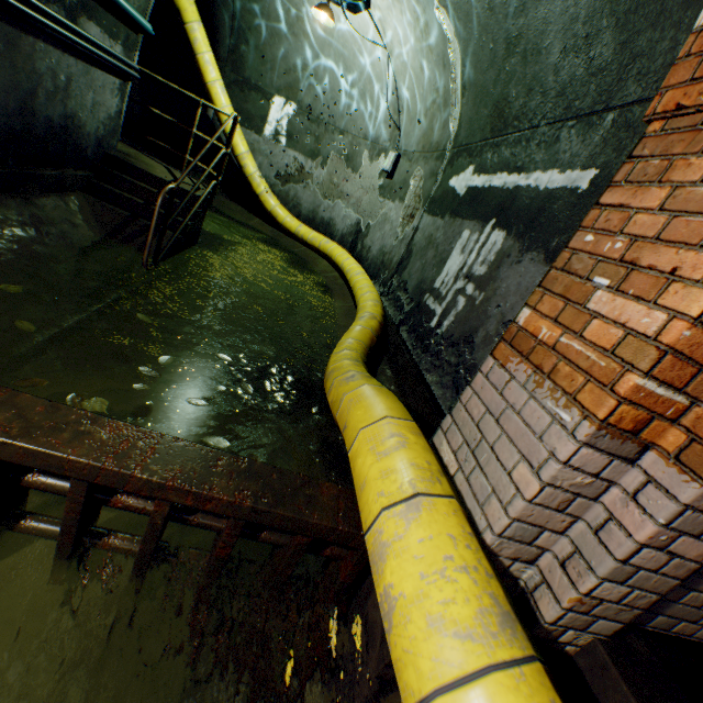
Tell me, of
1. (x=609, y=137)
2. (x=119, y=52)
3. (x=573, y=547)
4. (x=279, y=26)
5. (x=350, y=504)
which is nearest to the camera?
(x=573, y=547)

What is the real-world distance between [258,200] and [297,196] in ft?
3.38

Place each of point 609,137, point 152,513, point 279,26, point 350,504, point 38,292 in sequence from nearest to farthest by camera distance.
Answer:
1. point 152,513
2. point 350,504
3. point 609,137
4. point 38,292
5. point 279,26

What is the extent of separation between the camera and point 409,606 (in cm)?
103

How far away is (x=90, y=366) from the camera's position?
270 cm

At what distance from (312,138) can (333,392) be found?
8.58 meters

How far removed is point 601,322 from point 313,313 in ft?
15.5

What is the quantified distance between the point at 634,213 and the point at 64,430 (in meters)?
2.24

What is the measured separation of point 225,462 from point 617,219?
6.05 feet

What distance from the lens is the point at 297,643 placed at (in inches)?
63.1

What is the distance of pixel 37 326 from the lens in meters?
2.61

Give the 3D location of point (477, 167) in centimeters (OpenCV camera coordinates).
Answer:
(155, -227, 433)

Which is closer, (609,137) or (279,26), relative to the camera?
(609,137)

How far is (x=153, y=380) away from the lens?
2.87 m

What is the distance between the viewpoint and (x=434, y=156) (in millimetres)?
6012

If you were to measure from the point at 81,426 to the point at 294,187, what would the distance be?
30.6 ft

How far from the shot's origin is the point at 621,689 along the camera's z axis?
1249 mm

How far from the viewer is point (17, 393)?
53.4 inches

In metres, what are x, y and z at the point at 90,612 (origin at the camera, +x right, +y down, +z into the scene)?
(-1.10, 1.10, 1.49)

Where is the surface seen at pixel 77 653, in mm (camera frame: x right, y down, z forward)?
(-1068, 1174, 1369)

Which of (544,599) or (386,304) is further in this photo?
(386,304)

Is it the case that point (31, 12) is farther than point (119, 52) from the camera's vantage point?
No

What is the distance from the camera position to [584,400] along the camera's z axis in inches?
46.1
